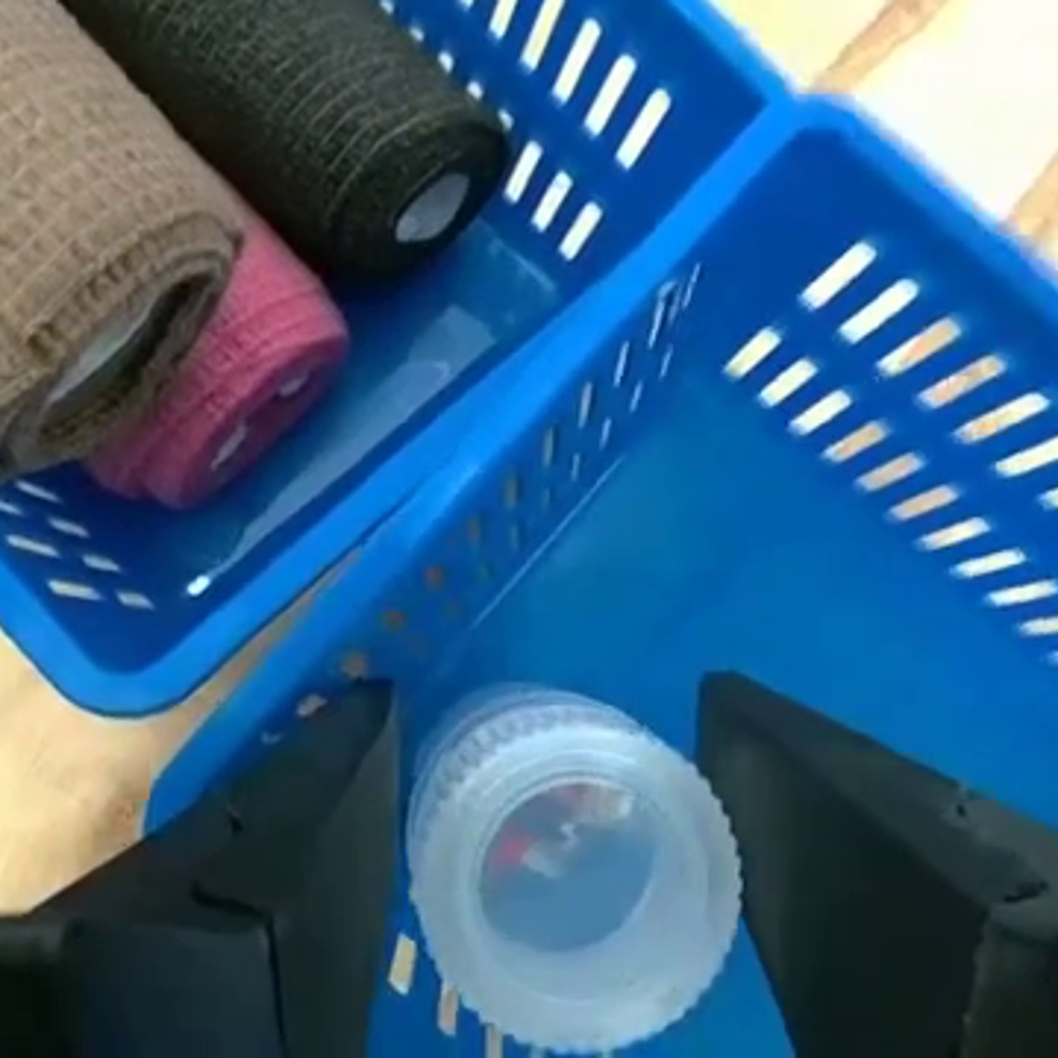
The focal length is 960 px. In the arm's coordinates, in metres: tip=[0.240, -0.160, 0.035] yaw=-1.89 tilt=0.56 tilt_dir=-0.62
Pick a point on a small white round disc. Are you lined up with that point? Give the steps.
Small white round disc: at (565, 871)
Spot straight below the gripper: (551, 704)
Offset right in the picture ≈ 0.000 m
Offset up in the picture ≈ -0.018 m
Picture right, in the arm's axes = (cos(yaw), sin(yaw)) = (cos(-1.89), sin(-1.89)) = (-0.314, -0.949)
Picture up, in the arm's axes = (-sin(yaw), cos(yaw)) = (0.949, -0.314)
Move = offset right × picture right + offset up × picture up = 0.000 × (-0.314, -0.949) + (-0.018) × (0.949, -0.314) = (-0.017, 0.006) m
Goal = tip + move = (0.240, -0.160) + (-0.017, 0.006) = (0.223, -0.154) m
Length of the move = √((-0.017)² + 0.006²) = 0.018 m
Lined up (within 0.02 m)? 0.018 < 0.02, so yes
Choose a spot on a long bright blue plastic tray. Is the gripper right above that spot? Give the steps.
Long bright blue plastic tray: at (1044, 559)
Spot straight below the gripper: (551, 704)
Offset right in the picture ≈ 0.094 m
Offset up in the picture ≈ 0.024 m
Picture right, in the arm's axes = (cos(yaw), sin(yaw)) = (cos(-1.89), sin(-1.89)) = (-0.314, -0.949)
Picture up, in the arm's axes = (-sin(yaw), cos(yaw)) = (0.949, -0.314)
Move = offset right × picture right + offset up × picture up = 0.094 × (-0.314, -0.949) + 0.024 × (0.949, -0.314) = (-0.007, -0.097) m
Goal = tip + move = (0.240, -0.160) + (-0.007, -0.097) = (0.233, -0.257) m
Length of the move = √((-0.007)² + (-0.097)²) = 0.097 m
Lined up (within 0.02 m)? 0.097 ≥ 0.02, so no
